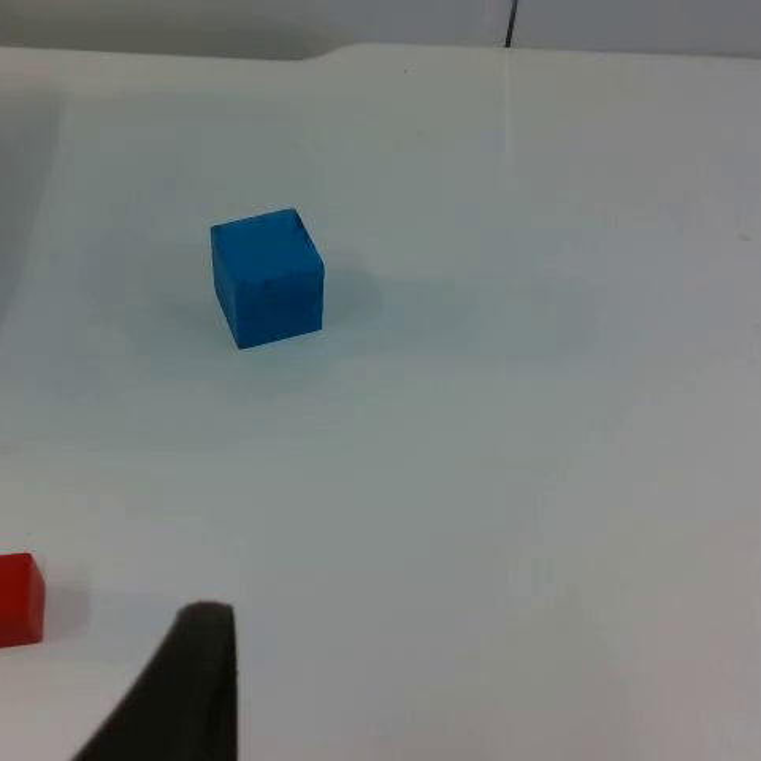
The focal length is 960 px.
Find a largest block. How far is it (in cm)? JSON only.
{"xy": [267, 278], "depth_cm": 49.4}
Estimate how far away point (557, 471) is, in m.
0.473
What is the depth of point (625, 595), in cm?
42.8
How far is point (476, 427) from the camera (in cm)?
49.2
